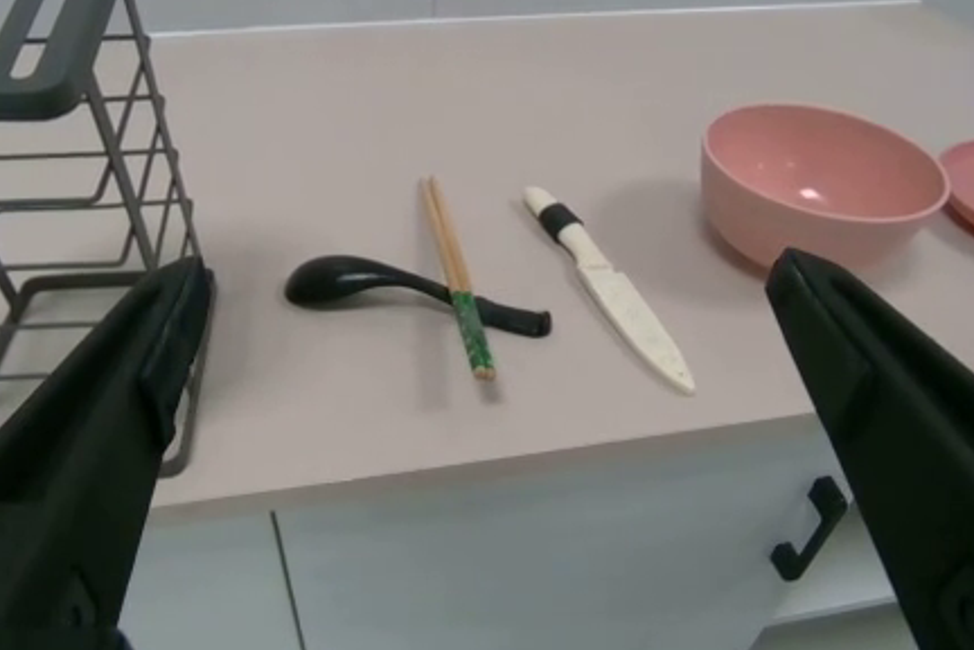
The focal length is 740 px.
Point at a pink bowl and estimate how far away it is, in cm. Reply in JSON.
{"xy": [821, 186], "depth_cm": 53.3}
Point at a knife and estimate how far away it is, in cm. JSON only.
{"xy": [612, 290], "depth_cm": 46.5}
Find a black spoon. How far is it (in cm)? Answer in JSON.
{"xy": [332, 278], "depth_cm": 45.0}
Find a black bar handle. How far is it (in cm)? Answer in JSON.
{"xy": [792, 560], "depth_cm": 53.5}
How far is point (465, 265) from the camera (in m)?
0.466
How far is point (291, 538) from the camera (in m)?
0.407
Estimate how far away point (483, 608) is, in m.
0.512
